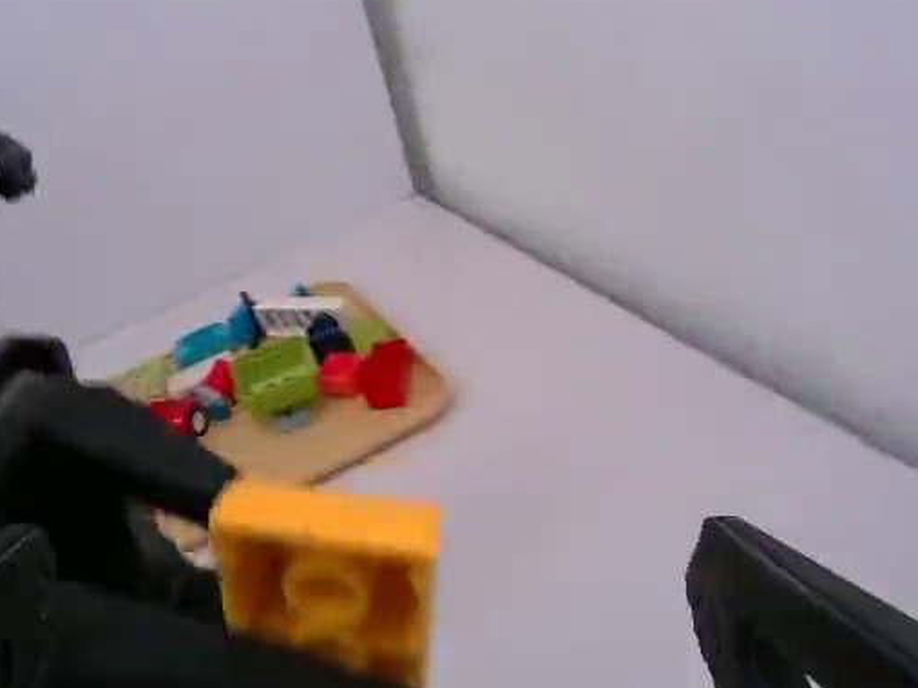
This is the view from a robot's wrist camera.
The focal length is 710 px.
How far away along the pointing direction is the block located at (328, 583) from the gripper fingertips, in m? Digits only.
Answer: 0.007
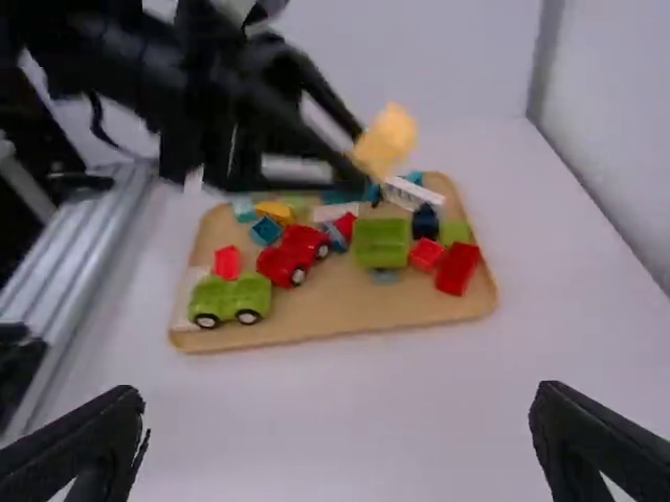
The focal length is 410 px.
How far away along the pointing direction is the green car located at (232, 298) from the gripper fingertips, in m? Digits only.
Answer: 0.343
